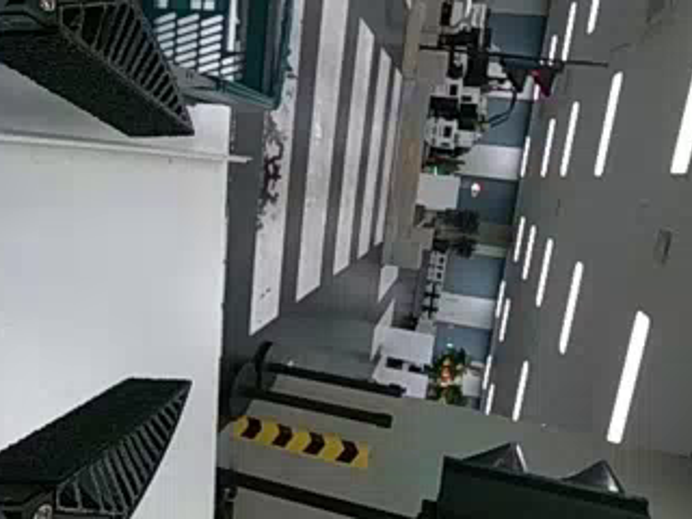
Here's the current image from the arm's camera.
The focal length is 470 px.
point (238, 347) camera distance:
8.6 ft
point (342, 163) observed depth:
13.2 ft
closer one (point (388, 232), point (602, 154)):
point (602, 154)
